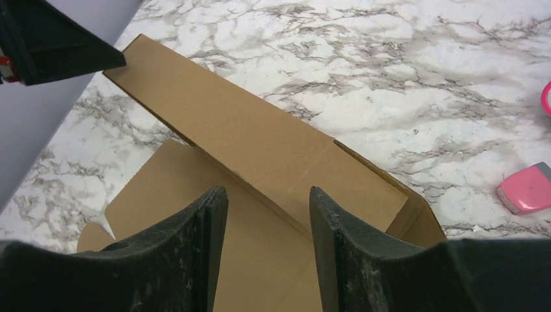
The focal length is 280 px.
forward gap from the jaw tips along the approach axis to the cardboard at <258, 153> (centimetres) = 5
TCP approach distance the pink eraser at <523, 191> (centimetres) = 8
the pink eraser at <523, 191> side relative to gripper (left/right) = right
